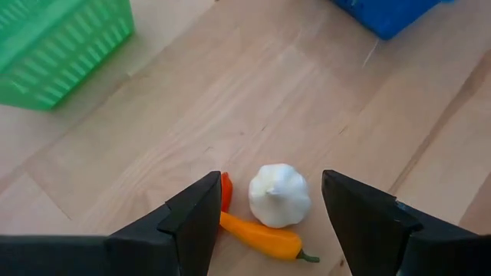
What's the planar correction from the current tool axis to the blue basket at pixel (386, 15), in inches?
3.5 inches to the right; 3.1 inches up
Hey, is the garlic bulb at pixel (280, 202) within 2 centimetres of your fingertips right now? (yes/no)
no
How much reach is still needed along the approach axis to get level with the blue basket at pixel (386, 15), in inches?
about 3.8 inches
